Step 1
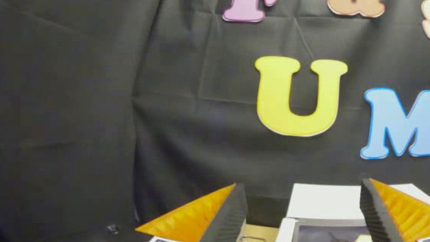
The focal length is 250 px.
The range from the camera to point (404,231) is 7.4 centimetres.
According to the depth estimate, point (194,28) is 99.4 centimetres from the camera.
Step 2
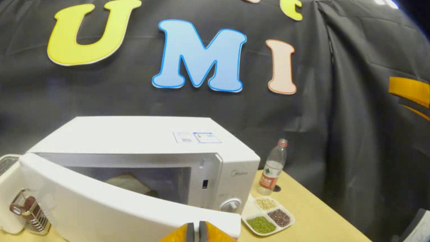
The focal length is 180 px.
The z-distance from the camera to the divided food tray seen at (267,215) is 47.2 centimetres.
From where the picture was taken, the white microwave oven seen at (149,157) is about 27.1 centimetres away.
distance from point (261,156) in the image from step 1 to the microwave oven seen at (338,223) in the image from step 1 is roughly 42.9 centimetres
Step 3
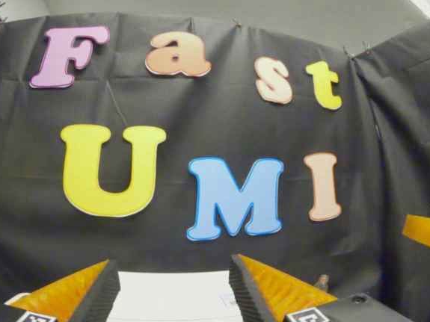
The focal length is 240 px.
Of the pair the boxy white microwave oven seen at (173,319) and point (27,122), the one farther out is point (27,122).
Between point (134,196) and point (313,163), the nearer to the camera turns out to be point (134,196).
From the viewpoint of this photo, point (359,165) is 100.4 centimetres away.
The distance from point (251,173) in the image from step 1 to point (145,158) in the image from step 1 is 44.3 centimetres.
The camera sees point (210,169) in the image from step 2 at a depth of 32.8 centimetres.
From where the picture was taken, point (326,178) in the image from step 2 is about 87.1 centimetres away.
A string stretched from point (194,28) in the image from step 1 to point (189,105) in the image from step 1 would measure 37.8 centimetres.
